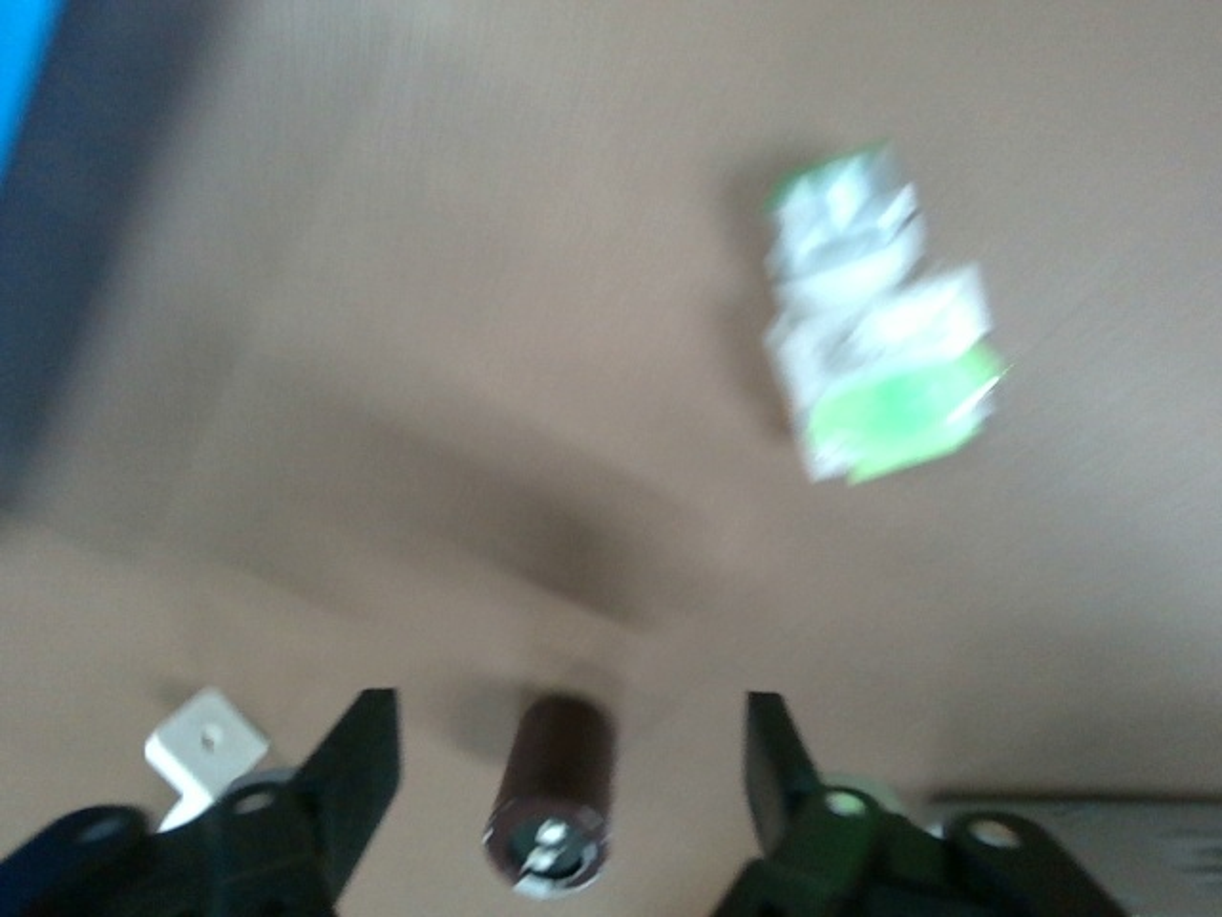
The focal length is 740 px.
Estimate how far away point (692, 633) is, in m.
0.201
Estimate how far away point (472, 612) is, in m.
0.203
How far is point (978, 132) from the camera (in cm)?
16.0
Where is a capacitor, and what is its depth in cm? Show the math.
Position in the image: (548, 822)
Edges: (503, 780), (608, 814)
Size in pixels = √((608 - 503)² + (814 - 780)²) = 110 px
Physical size ≈ 2.8 cm
Depth = focal length · physical size / size in pixels = 740 · 2.8 / 110 = 18.8 cm
